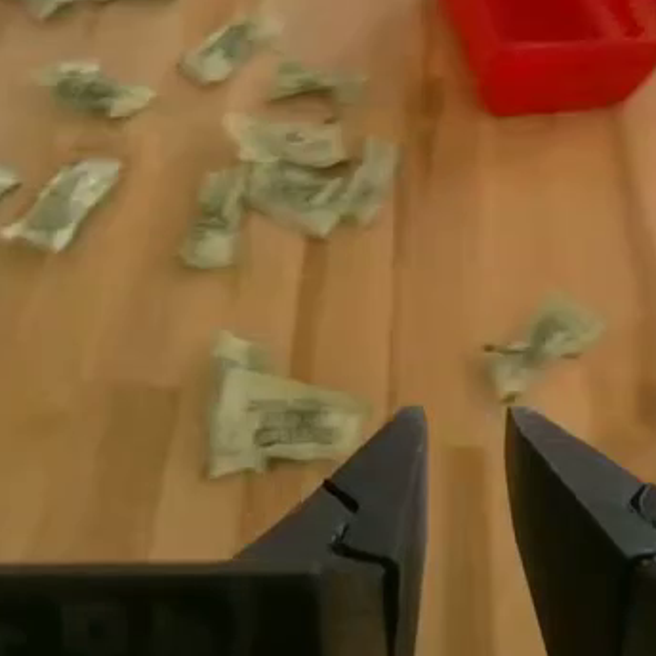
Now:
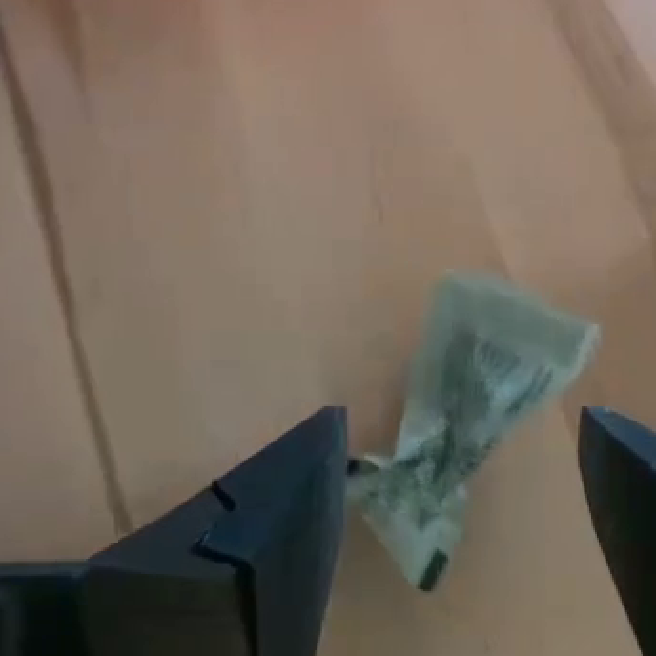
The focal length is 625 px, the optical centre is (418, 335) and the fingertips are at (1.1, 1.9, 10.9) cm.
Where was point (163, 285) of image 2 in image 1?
[443, 265]
